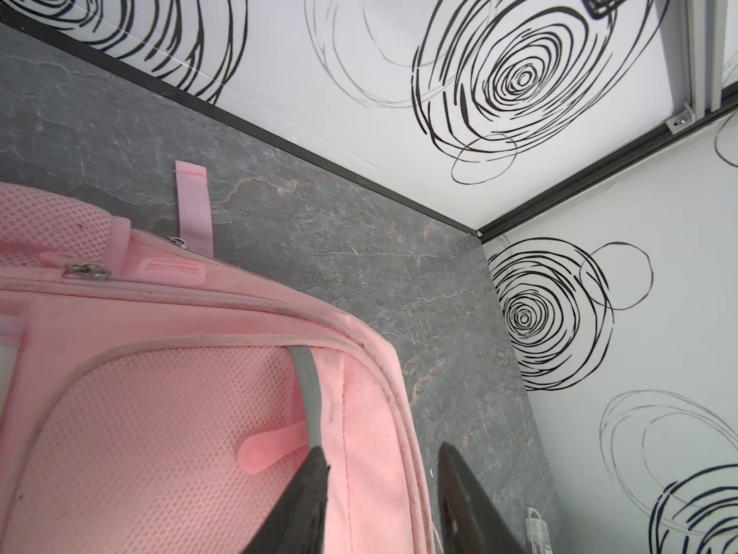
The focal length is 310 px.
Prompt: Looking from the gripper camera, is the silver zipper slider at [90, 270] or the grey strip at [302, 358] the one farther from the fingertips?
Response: silver zipper slider

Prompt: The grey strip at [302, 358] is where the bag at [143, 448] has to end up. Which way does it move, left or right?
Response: right

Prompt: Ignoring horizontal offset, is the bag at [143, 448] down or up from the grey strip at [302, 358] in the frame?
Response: down

